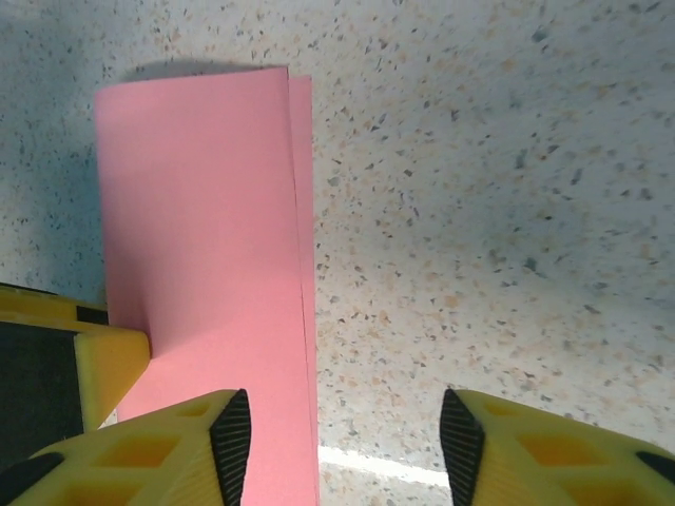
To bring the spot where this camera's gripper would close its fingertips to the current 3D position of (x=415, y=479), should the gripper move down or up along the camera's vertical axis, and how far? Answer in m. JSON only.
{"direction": "down", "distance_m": 0.044}

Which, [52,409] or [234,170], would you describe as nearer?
[52,409]

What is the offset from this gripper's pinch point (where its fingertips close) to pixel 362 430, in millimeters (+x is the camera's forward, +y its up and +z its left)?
(59, -29, -7)

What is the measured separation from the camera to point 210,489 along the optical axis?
7.0cm

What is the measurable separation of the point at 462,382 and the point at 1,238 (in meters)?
0.263

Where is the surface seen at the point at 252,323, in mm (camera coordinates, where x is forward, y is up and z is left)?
(168, -27, 35)

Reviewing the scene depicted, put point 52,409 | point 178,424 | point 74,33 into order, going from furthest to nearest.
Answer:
point 74,33
point 52,409
point 178,424

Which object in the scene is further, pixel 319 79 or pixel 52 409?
pixel 319 79

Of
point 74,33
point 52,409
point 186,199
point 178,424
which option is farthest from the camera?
point 74,33

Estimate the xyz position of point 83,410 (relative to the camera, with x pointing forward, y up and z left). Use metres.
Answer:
(0.134, -0.050, 0.084)

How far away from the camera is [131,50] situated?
0.614 ft

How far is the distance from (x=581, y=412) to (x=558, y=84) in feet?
0.320

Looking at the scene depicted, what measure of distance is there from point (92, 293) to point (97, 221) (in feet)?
0.121

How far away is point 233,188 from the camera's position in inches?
6.61

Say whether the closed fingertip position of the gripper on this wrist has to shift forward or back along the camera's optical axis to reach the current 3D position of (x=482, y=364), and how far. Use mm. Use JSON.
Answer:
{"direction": "forward", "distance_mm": 40}

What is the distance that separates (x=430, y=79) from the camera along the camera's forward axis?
0.134 metres

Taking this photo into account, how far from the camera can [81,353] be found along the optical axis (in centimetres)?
13.3

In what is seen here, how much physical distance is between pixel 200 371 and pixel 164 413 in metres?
0.107

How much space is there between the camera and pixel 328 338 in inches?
6.12

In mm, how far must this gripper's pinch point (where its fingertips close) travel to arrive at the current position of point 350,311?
60

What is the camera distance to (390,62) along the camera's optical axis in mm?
139

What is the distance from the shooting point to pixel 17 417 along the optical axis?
0.122 m

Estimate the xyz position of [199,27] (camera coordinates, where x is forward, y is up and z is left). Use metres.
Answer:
(0.171, 0.096, 0.058)

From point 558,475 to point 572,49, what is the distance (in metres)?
0.115

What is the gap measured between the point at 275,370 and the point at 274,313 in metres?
0.023

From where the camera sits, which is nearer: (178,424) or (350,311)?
(178,424)

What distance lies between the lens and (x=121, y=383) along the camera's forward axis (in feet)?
0.495
